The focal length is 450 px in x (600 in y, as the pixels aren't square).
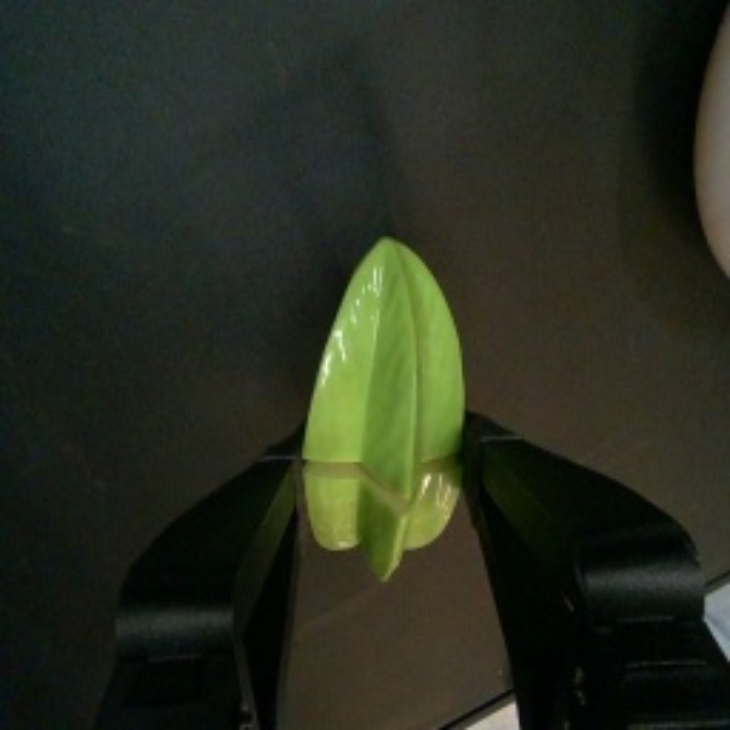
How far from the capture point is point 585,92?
0.480 ft

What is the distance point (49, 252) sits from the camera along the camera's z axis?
144 mm

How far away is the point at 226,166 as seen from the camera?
14.3 centimetres

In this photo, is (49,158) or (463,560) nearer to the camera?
(49,158)

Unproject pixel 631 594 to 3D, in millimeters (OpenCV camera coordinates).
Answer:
(43, 27, 71)

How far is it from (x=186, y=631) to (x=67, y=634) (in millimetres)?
181

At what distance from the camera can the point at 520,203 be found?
0.157 m

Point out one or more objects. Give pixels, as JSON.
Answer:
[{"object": "starfruit", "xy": [389, 357]}]

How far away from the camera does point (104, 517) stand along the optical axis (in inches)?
7.16

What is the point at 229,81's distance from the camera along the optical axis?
0.442 feet

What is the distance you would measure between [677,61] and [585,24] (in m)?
0.034

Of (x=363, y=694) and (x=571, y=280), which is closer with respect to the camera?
(x=571, y=280)

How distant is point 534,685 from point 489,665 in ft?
0.544

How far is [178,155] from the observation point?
5.50 inches

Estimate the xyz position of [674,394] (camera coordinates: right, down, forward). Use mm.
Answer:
(134, 9, 193)

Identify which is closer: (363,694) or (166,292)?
(166,292)

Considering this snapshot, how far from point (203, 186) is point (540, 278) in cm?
12.2

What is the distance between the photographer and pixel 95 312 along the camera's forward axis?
6.01 inches
